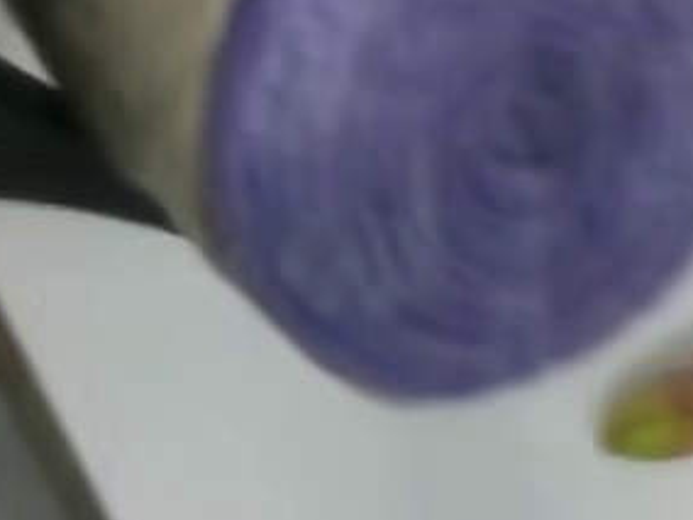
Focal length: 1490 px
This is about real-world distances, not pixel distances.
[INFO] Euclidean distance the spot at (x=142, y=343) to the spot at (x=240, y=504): 2.4 inches
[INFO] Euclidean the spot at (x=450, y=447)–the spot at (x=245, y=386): 2.7 inches
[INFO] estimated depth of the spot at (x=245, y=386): 18.5 inches
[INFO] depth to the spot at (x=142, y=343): 18.9 inches
